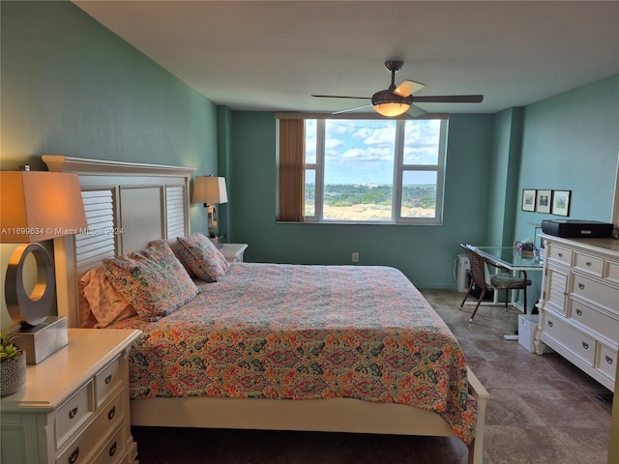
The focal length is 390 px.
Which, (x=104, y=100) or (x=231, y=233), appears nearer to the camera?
(x=104, y=100)

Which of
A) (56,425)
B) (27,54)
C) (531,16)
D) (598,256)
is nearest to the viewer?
(56,425)

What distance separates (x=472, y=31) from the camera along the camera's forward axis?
233 cm

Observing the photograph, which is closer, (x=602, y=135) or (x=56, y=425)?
(x=56, y=425)

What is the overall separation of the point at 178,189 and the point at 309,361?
2.22m

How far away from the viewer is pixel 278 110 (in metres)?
5.13

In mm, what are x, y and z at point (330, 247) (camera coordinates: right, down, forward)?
(293, 225, 5457)

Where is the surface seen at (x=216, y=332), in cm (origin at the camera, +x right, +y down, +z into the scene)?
(-49, 53, 205)

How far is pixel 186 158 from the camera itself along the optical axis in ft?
12.5

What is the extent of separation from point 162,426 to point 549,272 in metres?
3.18

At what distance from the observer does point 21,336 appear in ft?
4.90

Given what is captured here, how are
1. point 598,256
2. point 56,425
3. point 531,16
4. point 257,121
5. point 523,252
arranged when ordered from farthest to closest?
point 257,121 > point 523,252 > point 598,256 > point 531,16 > point 56,425

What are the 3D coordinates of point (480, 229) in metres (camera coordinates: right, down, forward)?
(2.37, -0.03, 5.38)

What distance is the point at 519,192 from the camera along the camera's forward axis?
15.7ft

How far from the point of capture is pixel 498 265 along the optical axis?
3.91 metres

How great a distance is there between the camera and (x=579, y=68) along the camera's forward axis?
10.0 ft

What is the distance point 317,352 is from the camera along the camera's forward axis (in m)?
2.02

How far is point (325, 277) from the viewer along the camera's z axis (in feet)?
10.6

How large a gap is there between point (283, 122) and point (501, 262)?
3.20m

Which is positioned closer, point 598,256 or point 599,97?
point 598,256

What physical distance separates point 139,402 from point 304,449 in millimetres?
930

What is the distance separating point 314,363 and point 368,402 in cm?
35

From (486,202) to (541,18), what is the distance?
349 cm
